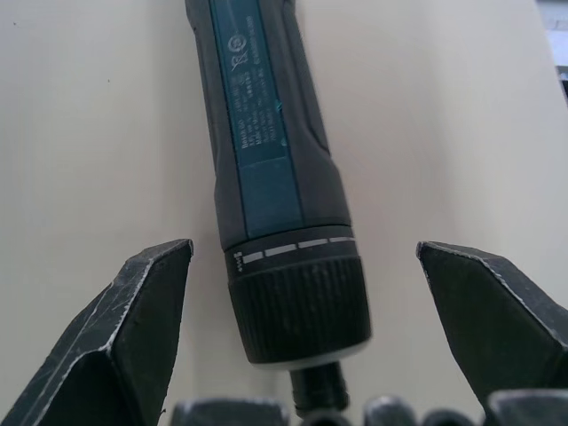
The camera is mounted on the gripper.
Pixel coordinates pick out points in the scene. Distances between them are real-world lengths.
| point-to-point distance pixel <250, 377>–pixel <291, 97> | 7.8 centimetres |
| pixel <250, 377> distance from viewpoint | 9.4 centimetres |
| depth reading for pixel <137, 102> | 12.3 centimetres |
| sensor-to-pixel <291, 97> distance | 9.6 centimetres |
| depth of pixel <162, 121> | 12.2 centimetres |
| pixel <130, 237> range from camera | 11.1 centimetres |
| lens-to-pixel <194, 27> distance | 11.2 centimetres |
| pixel <149, 176> observed depth | 11.7 centimetres |
